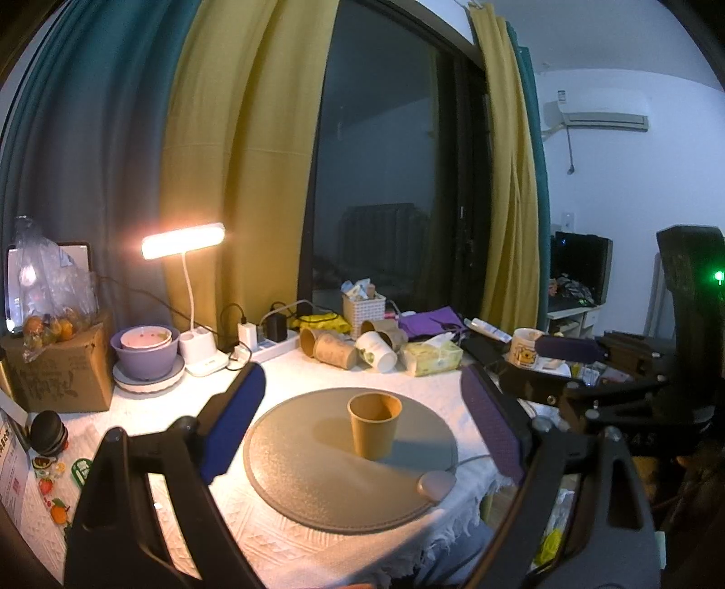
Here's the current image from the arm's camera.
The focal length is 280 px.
Distance from camera: which is greater, the brown paper cup at pixel (374,425) or the point at (546,274)?
Answer:
point at (546,274)
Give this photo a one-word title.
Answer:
Tabletop
I'd like to know the distance between the point at (345,113) and the point at (546,274). I need it in millimetres. Just the number.
Answer:
1126
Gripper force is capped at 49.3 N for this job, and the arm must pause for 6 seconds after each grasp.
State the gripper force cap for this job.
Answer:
49.3 N
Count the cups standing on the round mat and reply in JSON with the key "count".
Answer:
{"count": 1}
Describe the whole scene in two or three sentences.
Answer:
A table covered with a white cloth stands by a dark window framed by yellow and teal curtains. A brown paper cup sits on a round grey mat between the gripper's fingers, with a lit lamp, bowls, more cups and tissues behind it. Another robotic arm is visible on the right, and an air conditioner hangs on the wall beyond.
does the point at (565,205) sit closer to the lens than the round grey mat at pixel (308,476) does
Reply YES or NO.
Answer:
NO
